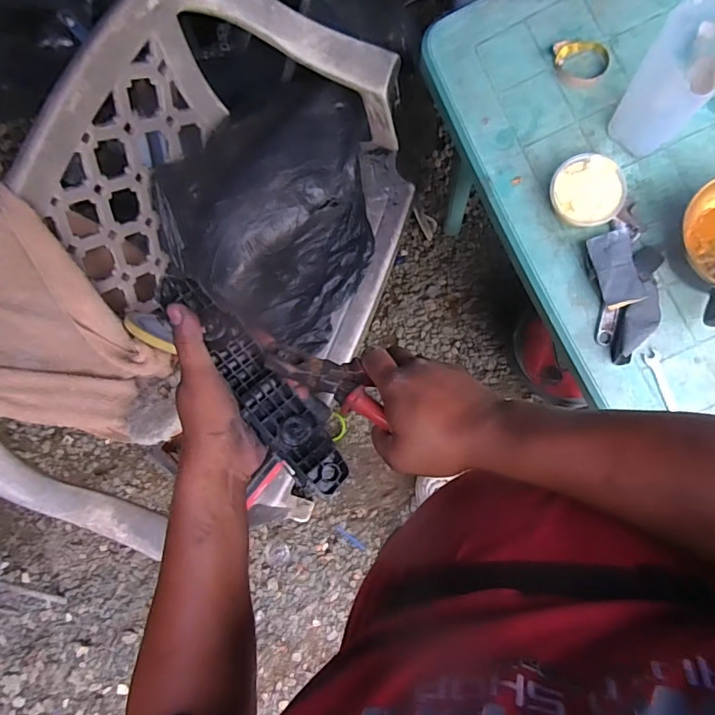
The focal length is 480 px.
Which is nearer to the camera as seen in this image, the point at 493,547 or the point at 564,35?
the point at 493,547

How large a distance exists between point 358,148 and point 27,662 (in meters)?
1.797

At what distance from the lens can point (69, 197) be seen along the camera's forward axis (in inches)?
37.09

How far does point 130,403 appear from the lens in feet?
3.557

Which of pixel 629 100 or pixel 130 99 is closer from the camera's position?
pixel 629 100

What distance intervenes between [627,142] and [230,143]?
750mm

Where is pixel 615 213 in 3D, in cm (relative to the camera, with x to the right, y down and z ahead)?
(41.2, -22.4, 77.9)

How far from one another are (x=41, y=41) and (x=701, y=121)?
5.764 feet

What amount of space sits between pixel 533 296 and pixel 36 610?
1741 mm

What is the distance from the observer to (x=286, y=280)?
1135mm

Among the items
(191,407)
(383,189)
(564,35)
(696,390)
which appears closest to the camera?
(191,407)

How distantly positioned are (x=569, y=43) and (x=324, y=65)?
0.464 m

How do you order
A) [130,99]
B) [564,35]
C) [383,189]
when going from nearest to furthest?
[564,35], [130,99], [383,189]

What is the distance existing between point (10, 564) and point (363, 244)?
4.652 feet

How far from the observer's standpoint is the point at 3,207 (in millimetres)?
855

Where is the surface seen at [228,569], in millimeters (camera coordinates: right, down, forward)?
(-105, 177, 385)

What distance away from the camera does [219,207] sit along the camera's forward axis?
99.2cm

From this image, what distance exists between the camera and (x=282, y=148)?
106.3 centimetres

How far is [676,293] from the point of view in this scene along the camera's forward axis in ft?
2.556

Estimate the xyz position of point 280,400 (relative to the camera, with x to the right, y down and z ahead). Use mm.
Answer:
(-71, 44, 454)

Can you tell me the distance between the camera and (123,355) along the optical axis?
3.398 feet

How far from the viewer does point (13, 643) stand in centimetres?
147.7

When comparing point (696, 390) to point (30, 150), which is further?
point (30, 150)
